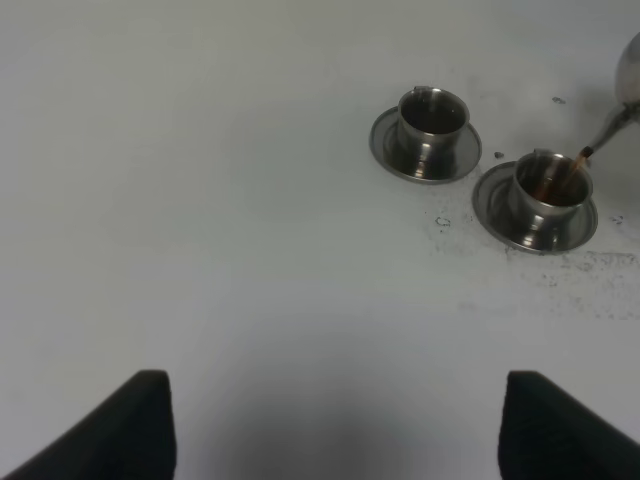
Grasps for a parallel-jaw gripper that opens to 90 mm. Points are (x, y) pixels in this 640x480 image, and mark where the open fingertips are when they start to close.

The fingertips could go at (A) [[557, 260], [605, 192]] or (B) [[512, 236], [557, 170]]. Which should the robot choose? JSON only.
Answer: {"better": "B", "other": "slips"}

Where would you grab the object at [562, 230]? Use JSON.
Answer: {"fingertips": [[479, 194], [598, 231]]}

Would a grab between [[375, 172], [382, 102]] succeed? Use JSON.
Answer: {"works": false, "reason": "slips"}

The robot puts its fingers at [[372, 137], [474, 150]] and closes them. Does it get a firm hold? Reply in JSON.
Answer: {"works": true}

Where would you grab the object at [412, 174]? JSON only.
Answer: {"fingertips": [[375, 132], [472, 154]]}

